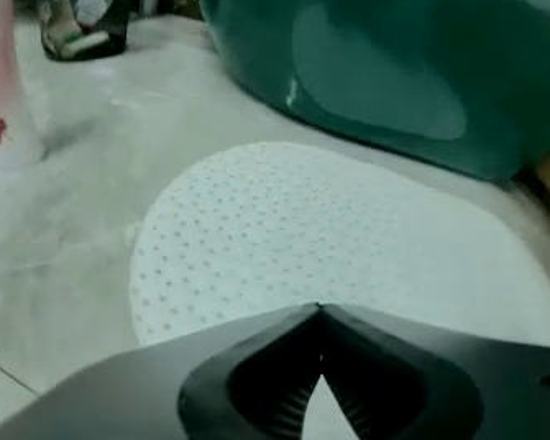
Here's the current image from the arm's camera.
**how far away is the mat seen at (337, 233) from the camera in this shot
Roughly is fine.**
313 mm

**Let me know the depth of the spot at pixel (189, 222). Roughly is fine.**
273 mm

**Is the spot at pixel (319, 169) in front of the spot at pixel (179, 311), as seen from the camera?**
no

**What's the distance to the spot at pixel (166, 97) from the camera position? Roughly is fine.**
391 mm

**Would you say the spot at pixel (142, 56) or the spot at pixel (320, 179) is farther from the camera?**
the spot at pixel (142, 56)

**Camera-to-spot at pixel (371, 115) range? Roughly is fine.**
369 mm

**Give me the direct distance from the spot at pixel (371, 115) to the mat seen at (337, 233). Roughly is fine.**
216 mm

